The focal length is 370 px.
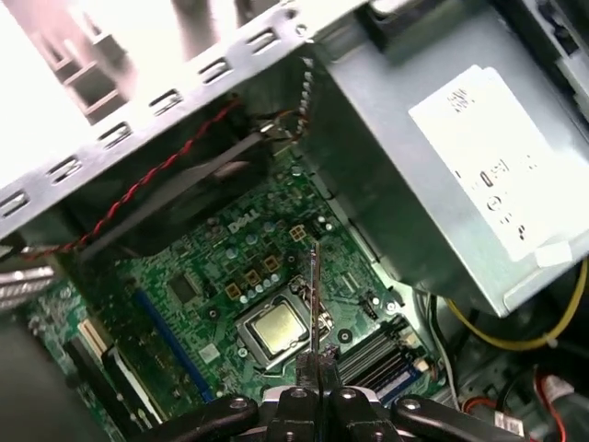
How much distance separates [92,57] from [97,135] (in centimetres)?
21.7

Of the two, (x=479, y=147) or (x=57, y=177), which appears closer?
(x=57, y=177)

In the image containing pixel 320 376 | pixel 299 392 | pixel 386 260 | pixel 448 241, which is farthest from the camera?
pixel 386 260

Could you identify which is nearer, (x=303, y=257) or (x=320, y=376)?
(x=320, y=376)

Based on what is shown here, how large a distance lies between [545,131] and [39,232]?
0.220m

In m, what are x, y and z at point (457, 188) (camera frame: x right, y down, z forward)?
(0.070, -0.016, 0.154)

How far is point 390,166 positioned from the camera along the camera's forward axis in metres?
0.158

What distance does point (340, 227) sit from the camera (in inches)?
11.60

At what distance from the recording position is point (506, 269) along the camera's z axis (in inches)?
6.03

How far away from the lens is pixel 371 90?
6.07 inches

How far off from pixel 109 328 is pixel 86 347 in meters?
0.088

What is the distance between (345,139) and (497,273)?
9.5cm

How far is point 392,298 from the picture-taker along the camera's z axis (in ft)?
0.963

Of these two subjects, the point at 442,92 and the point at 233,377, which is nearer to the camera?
the point at 442,92

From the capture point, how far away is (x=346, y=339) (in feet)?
0.952

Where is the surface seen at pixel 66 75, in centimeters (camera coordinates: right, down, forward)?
(-17.8, -11.8, 28.3)

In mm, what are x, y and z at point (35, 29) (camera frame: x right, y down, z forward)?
(-213, -163, 298)

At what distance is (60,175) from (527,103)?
7.54 inches

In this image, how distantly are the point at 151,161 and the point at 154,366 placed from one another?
0.150m

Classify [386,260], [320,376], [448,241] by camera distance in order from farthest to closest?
[386,260] → [448,241] → [320,376]

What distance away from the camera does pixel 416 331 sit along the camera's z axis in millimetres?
302

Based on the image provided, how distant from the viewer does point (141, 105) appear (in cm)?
13.5

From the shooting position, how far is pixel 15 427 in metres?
0.222
